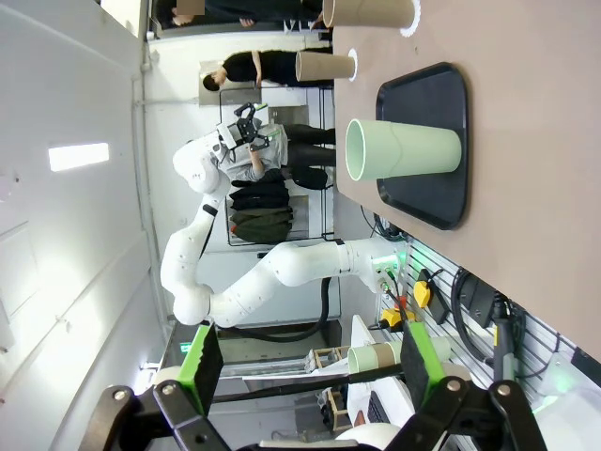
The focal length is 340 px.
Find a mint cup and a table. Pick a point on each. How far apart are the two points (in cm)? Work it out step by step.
Mint cup: pixel (404, 151), depth ≈ 43.5 cm
Table: pixel (545, 141), depth ≈ 29.5 cm
Offset in the image plane ≈ 12.7 cm
Depth offset = 43.5 - 29.5 = 14.0 cm
Distance = √(offset in the image plane² + depth offset²) = √(12.7² + 14.0²) = 18.9 cm
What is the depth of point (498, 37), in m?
0.33
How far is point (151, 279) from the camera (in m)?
4.59
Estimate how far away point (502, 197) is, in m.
0.38
